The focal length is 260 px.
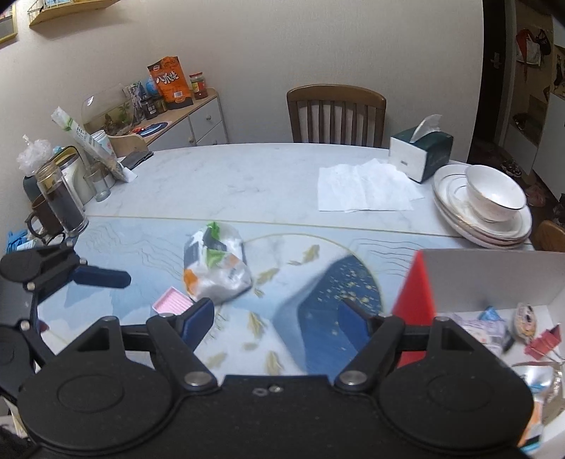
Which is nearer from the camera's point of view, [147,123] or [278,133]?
[147,123]

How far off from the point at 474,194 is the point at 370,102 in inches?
32.82

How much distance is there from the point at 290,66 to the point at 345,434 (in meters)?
1.27

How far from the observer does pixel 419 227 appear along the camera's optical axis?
14.73 inches

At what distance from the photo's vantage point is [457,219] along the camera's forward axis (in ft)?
1.05

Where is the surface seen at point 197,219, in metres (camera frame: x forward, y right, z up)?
(0.458, -0.142, 0.039)

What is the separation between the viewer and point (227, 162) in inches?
23.71

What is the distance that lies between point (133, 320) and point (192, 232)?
0.594ft

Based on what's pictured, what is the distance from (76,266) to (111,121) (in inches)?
37.17

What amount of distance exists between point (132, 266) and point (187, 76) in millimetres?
1144

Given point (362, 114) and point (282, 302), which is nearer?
point (282, 302)

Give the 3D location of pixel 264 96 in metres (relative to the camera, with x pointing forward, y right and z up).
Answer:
(1.139, -0.060, 0.700)

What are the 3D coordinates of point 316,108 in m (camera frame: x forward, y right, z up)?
(1.121, 0.189, 0.624)

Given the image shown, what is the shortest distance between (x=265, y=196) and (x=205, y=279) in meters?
0.23

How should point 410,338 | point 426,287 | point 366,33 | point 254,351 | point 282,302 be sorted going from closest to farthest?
point 410,338, point 426,287, point 254,351, point 282,302, point 366,33

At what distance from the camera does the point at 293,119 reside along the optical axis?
1163 mm

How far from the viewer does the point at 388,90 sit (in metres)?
0.97

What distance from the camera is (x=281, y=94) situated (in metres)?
1.11

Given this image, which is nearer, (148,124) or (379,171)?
(379,171)

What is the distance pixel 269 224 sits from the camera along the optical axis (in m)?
0.42

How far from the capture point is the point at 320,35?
34.19 inches

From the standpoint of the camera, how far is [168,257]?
0.40m

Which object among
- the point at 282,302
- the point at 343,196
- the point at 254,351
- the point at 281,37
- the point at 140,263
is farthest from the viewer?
the point at 281,37
